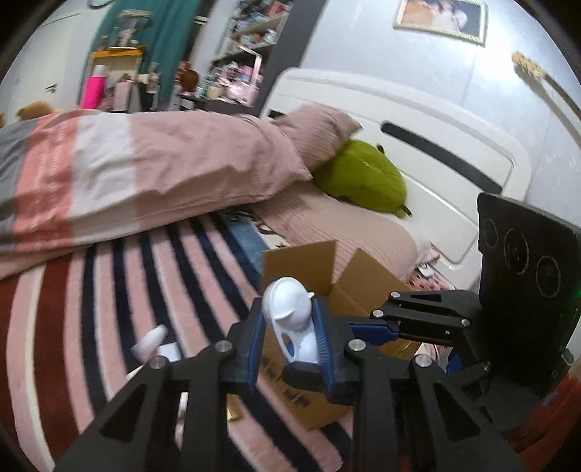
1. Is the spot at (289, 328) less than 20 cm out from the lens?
yes
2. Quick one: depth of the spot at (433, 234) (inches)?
I'd say 25.4 in.
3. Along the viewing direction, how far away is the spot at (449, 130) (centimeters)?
It's roughly 55.2 cm from the lens.
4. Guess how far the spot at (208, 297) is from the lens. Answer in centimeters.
About 36.8 cm from the camera.
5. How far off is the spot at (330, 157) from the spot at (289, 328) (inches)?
approx 25.4 in
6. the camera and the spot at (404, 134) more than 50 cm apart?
yes
